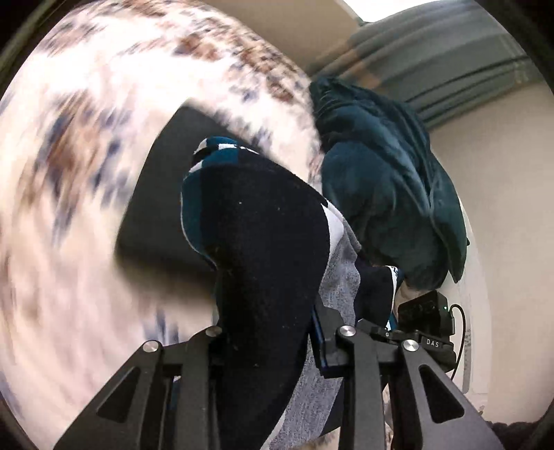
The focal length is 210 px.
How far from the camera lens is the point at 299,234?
92 millimetres

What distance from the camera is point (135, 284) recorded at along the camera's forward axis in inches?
7.80

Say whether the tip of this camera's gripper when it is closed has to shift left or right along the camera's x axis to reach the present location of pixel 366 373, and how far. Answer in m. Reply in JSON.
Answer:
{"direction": "right", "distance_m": 0.029}

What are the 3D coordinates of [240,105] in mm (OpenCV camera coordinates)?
(-95, -322, 458)

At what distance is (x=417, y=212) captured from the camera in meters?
0.542

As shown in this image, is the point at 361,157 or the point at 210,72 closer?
the point at 210,72

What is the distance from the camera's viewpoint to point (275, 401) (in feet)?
0.234

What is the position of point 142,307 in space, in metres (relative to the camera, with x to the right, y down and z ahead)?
(-0.155, 0.083, 0.195)

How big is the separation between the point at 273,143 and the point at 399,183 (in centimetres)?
35.8

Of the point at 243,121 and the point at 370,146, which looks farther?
the point at 370,146

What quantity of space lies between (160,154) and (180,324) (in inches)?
8.66

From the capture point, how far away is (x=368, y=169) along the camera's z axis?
532 mm

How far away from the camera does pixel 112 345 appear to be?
150mm

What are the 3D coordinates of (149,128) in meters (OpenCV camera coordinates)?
(-0.214, -0.176, 0.274)

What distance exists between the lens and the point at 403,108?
640 millimetres

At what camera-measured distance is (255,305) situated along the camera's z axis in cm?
7.8

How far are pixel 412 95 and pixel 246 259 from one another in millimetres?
1551

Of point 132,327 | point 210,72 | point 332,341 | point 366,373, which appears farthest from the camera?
point 210,72

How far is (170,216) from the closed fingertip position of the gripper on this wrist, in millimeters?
173

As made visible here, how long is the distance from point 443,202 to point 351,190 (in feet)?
1.268

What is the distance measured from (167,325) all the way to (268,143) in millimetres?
437

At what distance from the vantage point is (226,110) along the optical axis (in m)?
0.416

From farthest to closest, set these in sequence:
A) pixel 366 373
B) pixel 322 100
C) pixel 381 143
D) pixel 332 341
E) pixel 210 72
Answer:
pixel 322 100 → pixel 381 143 → pixel 210 72 → pixel 332 341 → pixel 366 373

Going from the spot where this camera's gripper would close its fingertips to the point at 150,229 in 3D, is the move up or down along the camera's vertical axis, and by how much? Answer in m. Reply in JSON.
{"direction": "up", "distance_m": 0.040}

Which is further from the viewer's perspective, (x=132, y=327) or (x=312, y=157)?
(x=312, y=157)

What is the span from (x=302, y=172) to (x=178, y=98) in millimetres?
354

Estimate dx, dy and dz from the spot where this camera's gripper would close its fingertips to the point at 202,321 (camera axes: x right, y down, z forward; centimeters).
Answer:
(-9.8, 7.8, 11.4)
